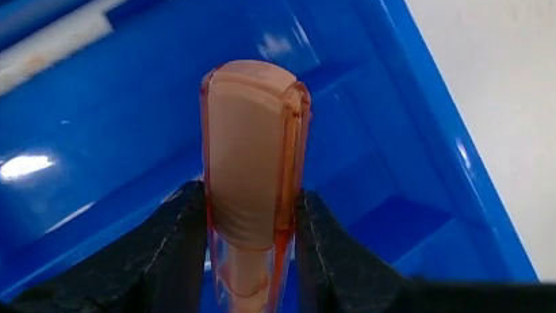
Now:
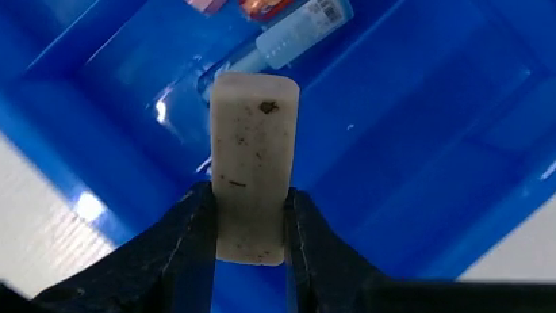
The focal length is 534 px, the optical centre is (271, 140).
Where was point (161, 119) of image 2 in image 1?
out of view
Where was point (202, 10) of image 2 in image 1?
hidden
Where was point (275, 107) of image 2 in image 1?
moved
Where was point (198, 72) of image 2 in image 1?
hidden
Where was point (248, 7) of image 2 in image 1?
hidden
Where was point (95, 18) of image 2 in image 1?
[82, 243]
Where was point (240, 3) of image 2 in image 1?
hidden
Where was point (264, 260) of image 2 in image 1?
moved
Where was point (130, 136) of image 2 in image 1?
out of view
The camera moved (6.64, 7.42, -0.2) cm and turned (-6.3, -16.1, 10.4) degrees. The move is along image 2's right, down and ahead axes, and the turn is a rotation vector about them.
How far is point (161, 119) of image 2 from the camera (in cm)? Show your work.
Match in image 1: out of view, so can't triangulate
Depth: about 27.0 cm
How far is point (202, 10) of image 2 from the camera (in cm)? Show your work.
Match in image 1: hidden, so can't triangulate
Depth: about 25.1 cm
